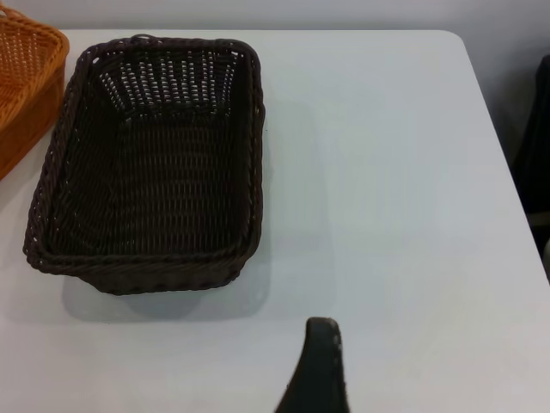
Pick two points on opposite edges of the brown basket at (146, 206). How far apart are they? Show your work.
Real size ≈ 19.5 cm
Edge pixels: (44, 160), (260, 171)
Size in pixels = √((260 - 44)² + (171 - 160)²) = 216 px
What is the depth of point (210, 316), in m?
0.485
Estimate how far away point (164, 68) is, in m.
0.586
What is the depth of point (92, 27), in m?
0.733
